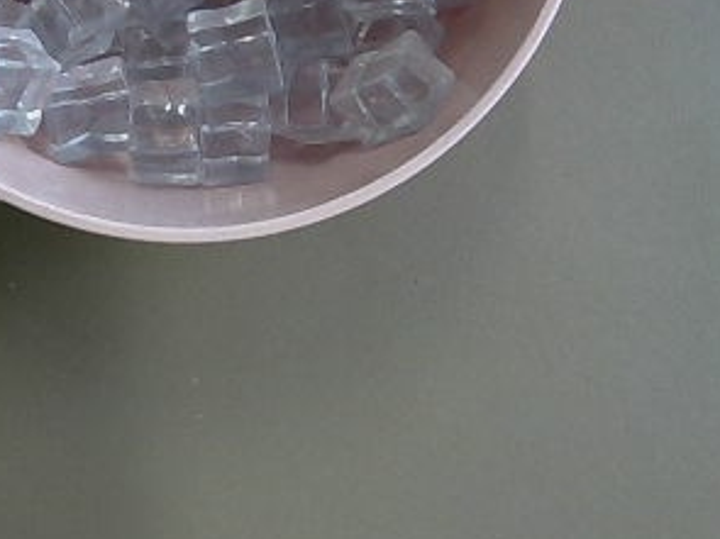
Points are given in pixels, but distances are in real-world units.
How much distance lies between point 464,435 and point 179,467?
92 mm

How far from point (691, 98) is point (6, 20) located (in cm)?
21.9

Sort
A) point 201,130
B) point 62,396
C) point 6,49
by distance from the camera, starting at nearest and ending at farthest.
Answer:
point 6,49, point 201,130, point 62,396

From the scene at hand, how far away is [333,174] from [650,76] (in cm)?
13.2

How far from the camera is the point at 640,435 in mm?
378

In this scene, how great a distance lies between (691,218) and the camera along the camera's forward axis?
1.239ft

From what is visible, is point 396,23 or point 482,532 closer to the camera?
point 396,23

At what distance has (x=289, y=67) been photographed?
305 mm

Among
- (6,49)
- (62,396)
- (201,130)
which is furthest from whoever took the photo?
(62,396)

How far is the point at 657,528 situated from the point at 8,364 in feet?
0.706

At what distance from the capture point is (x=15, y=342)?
0.357 metres

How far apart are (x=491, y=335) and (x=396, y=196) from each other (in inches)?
2.14

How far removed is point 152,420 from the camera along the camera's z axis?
14.28 inches

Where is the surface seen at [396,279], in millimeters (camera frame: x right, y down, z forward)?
(12, 3, 369)

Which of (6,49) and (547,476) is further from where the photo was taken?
(547,476)

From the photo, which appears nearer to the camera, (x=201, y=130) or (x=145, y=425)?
(x=201, y=130)

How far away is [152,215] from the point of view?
28.0 centimetres

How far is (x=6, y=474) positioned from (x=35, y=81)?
0.445 ft

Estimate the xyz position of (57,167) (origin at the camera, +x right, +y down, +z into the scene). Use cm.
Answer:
(-8.4, -2.8, 30.6)

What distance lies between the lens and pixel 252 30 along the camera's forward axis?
30.3 cm

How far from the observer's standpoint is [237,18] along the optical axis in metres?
0.303

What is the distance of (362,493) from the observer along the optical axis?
37.0 centimetres

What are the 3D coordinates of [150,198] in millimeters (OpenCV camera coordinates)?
(-57, -19, 304)
